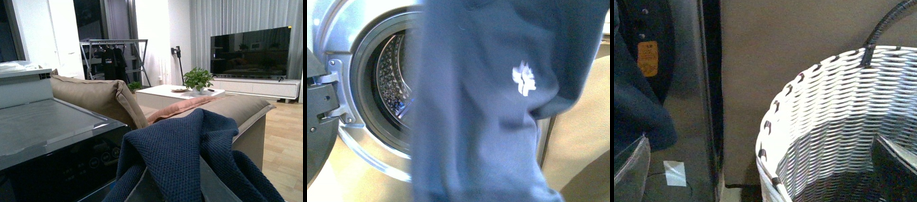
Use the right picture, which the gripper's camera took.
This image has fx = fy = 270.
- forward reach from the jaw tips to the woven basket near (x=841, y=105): 256 millimetres
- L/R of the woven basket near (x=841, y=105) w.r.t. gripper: Right
